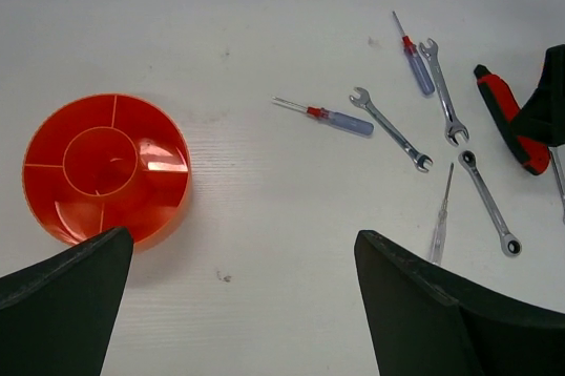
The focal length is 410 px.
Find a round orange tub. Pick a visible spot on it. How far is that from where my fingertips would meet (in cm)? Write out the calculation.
Where the fingertips would meet: at (242, 236), depth ≈ 14.9 cm
Round orange tub: at (106, 163), depth ≈ 39.5 cm
Ahead = object depth − fingertip depth = 39.5 − 14.9 = 24.6 cm
Right of the fingertips ≈ -14.0 cm
Down from the fingertips ≈ -4.3 cm
Distance = √(ahead² + right² + down²) = √(24.6² + (-14.0)² + (-4.3)²) = 28.6 cm
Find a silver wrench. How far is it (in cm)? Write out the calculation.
Position in the image: (362, 100)
Edge pixels: (359, 95), (426, 164)
Apparent size = √((426 − 359)² + (164 − 95)²) = 96 px
Real size ≈ 11.9 cm
Depth = focal length × real size / apparent size = 410 × 11.9 / 96 = 50.8 cm
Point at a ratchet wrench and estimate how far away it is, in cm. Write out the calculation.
Position in the image: (511, 247)
Edge pixels: (463, 151), (515, 255)
Apparent size = √((515 − 463)² + (255 − 151)²) = 116 px
Real size ≈ 13.8 cm
Depth = focal length × real size / apparent size = 410 × 13.8 / 116 = 48.8 cm
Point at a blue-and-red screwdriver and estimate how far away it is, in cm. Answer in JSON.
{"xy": [416, 63], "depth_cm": 52.4}
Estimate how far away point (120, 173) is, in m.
0.416
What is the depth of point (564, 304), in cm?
47.9
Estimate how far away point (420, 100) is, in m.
0.521
